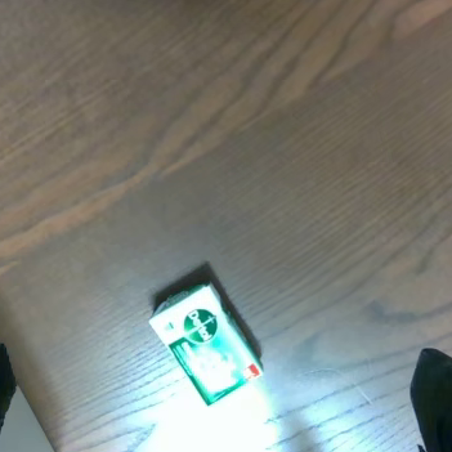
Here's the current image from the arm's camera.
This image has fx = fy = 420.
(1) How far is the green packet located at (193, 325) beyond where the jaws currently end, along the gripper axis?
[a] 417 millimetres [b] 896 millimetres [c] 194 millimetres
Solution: c
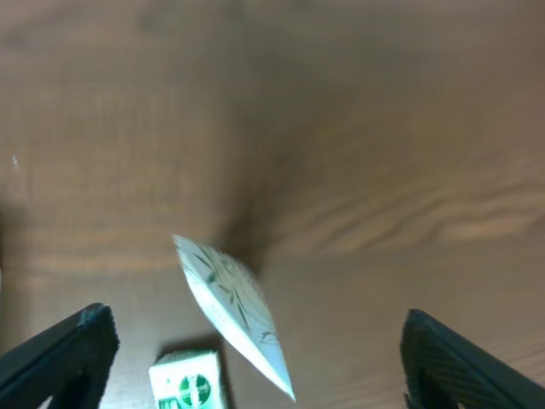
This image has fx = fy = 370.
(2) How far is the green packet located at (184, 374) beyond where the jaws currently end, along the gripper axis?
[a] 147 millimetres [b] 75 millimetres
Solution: a
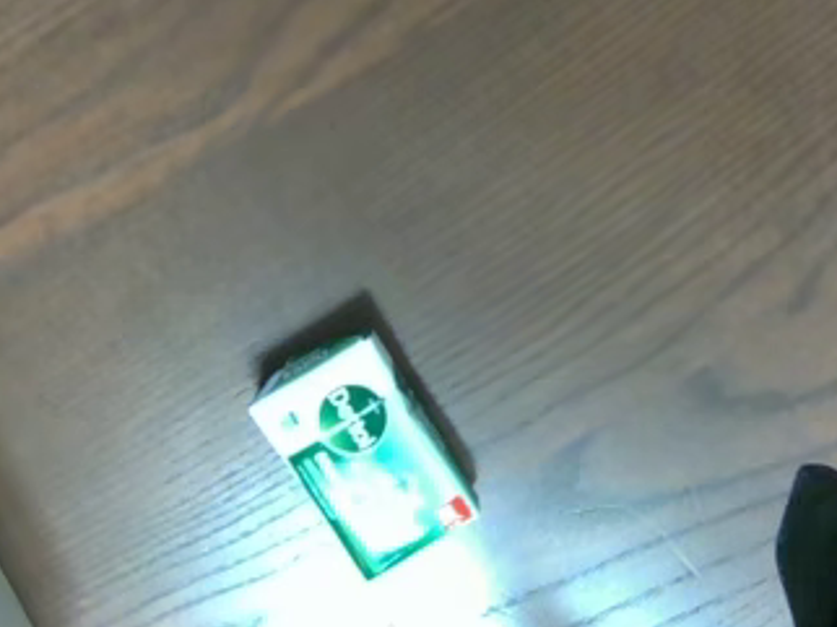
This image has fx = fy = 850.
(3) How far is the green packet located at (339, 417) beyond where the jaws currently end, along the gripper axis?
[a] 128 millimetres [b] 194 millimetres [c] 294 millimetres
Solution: b
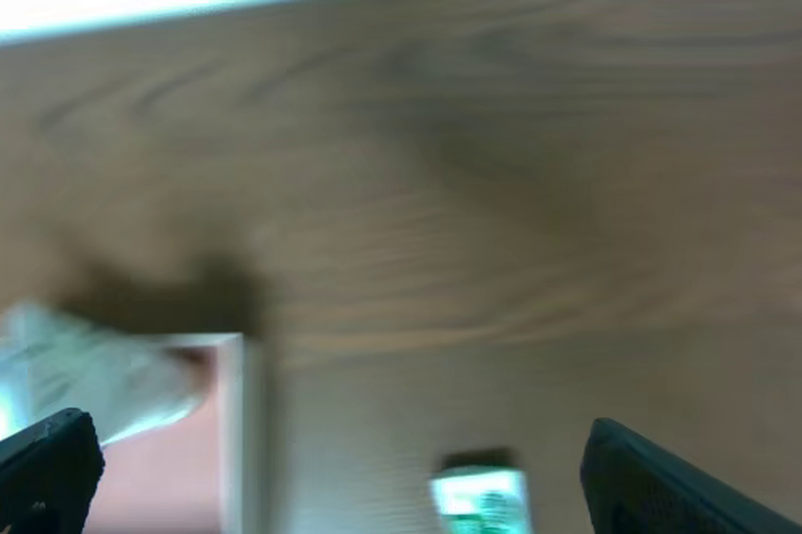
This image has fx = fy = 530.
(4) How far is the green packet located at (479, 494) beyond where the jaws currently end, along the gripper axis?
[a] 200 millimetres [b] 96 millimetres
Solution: a
